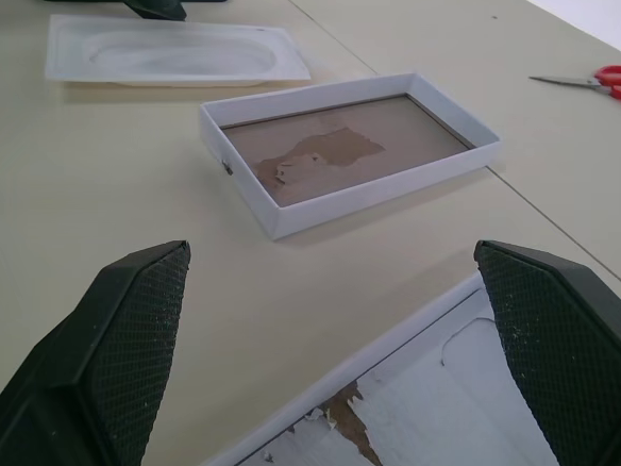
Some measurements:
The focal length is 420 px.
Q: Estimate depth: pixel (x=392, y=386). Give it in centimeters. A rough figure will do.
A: 17
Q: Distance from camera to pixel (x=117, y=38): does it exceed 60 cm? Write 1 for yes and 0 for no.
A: 0
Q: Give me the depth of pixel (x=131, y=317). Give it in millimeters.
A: 69
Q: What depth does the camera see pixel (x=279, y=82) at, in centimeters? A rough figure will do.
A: 31
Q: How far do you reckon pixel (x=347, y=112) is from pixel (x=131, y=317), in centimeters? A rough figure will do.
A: 26
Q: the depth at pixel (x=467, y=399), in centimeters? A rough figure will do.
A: 17
